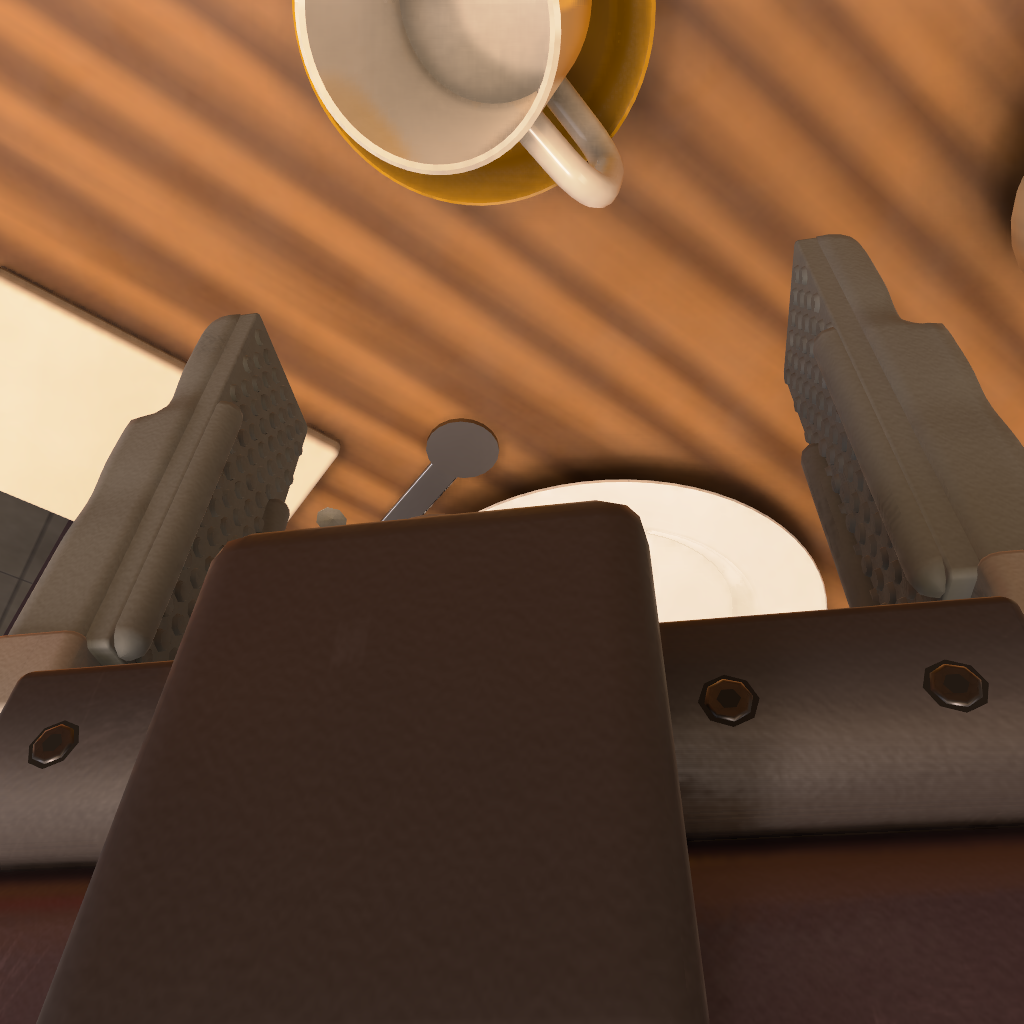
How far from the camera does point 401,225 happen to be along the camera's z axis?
0.37 meters

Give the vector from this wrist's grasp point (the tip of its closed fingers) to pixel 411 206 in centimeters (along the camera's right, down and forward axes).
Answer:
(-4.7, -10.2, 20.7)

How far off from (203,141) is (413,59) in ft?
0.33

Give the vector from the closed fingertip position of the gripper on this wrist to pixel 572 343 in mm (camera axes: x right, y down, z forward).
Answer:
(27, -52, 254)

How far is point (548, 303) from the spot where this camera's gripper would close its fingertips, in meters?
0.25

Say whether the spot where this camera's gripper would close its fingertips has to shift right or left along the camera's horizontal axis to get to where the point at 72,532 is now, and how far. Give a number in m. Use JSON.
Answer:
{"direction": "left", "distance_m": 0.063}

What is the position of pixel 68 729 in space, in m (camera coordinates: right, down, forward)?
(-0.041, 0.020, 0.077)

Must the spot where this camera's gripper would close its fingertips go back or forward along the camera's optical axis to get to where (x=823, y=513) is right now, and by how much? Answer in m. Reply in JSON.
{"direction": "back", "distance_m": 0.029}

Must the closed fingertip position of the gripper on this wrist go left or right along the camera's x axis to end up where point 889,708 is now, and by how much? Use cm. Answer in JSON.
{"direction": "right", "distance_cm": 2.7}

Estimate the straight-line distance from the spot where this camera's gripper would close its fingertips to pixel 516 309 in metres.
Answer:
0.25

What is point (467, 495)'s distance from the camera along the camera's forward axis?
0.48 meters

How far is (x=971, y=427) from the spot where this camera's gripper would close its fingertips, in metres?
0.08

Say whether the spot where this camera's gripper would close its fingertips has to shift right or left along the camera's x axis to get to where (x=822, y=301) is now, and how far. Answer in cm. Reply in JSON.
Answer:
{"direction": "right", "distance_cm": 4.4}

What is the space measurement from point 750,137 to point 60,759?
34.8 cm

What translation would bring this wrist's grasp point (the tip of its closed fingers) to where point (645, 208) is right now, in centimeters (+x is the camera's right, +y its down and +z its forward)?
(5.6, -10.1, 20.6)

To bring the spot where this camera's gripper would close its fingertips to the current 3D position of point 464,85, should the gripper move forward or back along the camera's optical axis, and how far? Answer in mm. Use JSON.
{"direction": "forward", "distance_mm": 153}

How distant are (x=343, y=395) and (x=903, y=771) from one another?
0.40 m

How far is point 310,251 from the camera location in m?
0.38

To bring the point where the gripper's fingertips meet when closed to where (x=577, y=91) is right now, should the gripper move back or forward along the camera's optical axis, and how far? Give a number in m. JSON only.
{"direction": "forward", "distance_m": 0.158}

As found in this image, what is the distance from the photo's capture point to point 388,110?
26.9 cm
